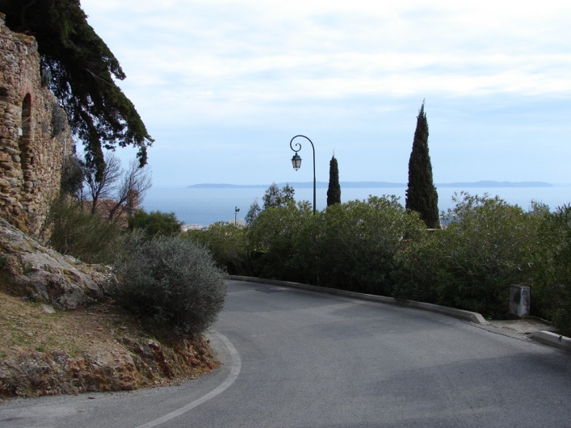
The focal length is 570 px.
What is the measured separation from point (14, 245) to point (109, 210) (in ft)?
87.3

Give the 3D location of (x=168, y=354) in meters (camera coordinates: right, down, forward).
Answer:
(-1.62, 1.95, 7.86)

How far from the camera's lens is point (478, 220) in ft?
45.3

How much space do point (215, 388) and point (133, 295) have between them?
77.5 inches

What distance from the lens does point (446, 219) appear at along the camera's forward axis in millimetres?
15605

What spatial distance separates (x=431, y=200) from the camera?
2870 cm

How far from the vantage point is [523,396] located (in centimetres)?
665

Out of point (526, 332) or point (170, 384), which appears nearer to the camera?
point (170, 384)

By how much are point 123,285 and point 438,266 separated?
8.63 meters

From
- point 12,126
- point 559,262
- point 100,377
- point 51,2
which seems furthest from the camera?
point 51,2

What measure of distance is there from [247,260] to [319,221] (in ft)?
22.2

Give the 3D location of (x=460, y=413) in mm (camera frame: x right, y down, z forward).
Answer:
(1876, 2131, 6053)

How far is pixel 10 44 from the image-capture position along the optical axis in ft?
35.5

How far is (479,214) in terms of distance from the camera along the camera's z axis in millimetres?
14227

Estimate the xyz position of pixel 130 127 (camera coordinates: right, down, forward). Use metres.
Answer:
(-7.64, -4.28, 27.90)

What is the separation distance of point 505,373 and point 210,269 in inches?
176

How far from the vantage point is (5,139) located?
10.3 metres

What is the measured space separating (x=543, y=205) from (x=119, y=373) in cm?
1324

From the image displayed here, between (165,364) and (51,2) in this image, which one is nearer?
(165,364)

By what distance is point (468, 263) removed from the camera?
524 inches

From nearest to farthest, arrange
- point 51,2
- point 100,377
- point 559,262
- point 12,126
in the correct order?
point 100,377 → point 559,262 → point 12,126 → point 51,2

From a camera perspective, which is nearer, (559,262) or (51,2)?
(559,262)

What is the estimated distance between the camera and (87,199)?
32320mm
